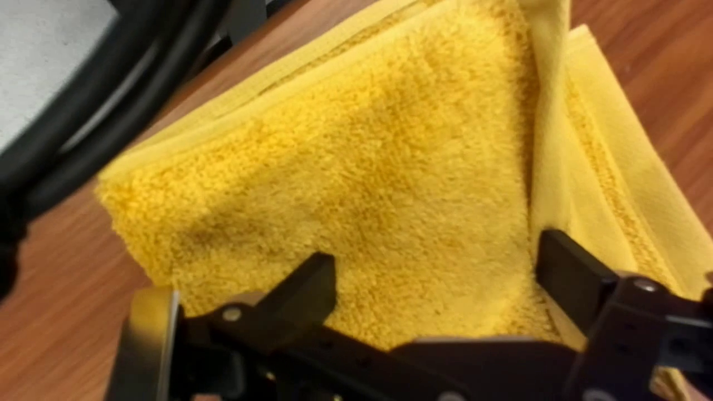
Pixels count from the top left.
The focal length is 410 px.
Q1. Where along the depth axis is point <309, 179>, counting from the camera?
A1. Approximately 14.1 centimeters.

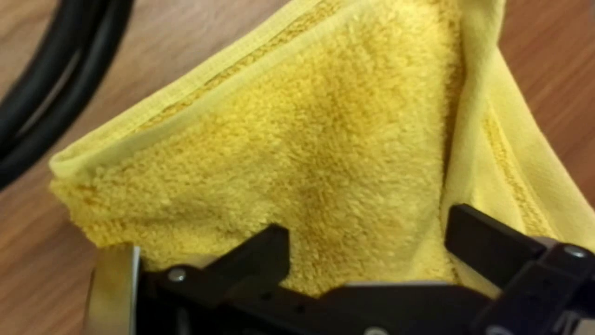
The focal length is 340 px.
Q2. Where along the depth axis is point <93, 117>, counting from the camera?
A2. Approximately 12.6 centimeters.

